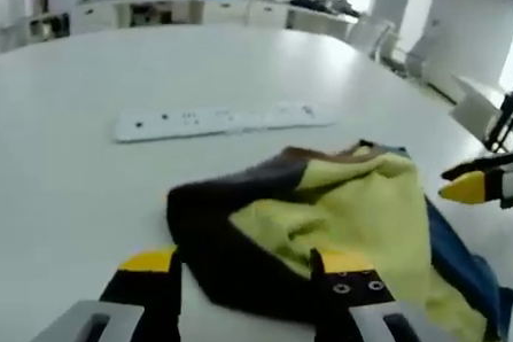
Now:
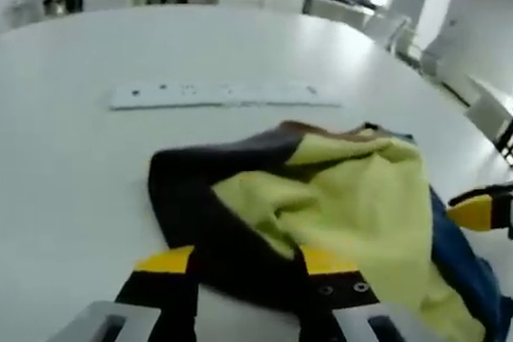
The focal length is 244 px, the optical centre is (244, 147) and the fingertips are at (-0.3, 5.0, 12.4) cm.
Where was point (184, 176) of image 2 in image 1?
[202, 209]
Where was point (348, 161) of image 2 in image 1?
[350, 181]
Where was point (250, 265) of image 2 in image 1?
[267, 284]
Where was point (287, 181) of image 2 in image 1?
[297, 206]
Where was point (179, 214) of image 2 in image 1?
[200, 245]
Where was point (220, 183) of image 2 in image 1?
[237, 213]
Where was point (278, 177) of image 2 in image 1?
[289, 203]
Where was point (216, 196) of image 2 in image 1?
[234, 226]
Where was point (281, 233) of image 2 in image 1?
[298, 255]
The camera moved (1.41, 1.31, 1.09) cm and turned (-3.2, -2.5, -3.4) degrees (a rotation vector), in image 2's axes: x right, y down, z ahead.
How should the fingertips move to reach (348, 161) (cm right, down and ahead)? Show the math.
Match in image 1: (350, 181)
Lens distortion: too large to triangulate
Depth ≈ 18.8 cm
Right of the camera ≈ 8.6 cm
Down from the camera ≈ 1.2 cm
Offset = (right, down, depth) − fingertips = (8.6, 1.2, 18.8) − (-0.3, 5.0, 12.4) = (8.9, -3.8, 6.4) cm
Between the fingers? no
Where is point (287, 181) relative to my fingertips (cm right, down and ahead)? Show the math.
Match in image 1: (297, 206)
Lens distortion: too large to triangulate
Depth ≈ 16.9 cm
Right of the camera = (x − centre x) × depth / focal length = (287 − 244) × 16.9 / 244 = 3.0 cm
Down from the camera = (y − centre y) × depth / focal length = (181 − 147) × 16.9 / 244 = 2.4 cm
Offset = (right, down, depth) − fingertips = (3.0, 2.4, 16.9) − (-0.3, 5.0, 12.4) = (3.3, -2.6, 4.5) cm
Between the fingers? no
